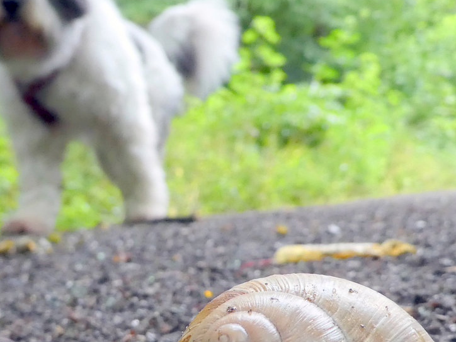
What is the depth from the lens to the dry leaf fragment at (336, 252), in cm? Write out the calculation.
Edges: (274, 255), (414, 245)
True size across the line of sight ≈ 4.1 cm
Apparent size = √((414 − 274)² + (255 − 245)²) = 140 px
Focal length ≈ 590 px
Distance = focal length × true size / apparent size = 590 × 4.1 / 140 = 17.3 cm
